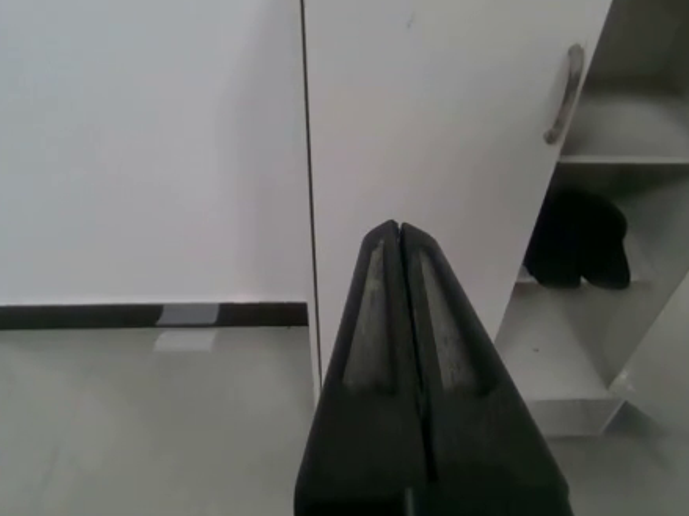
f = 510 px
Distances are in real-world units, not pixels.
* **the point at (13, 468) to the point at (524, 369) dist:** 846mm
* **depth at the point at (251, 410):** 912mm
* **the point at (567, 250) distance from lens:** 711mm
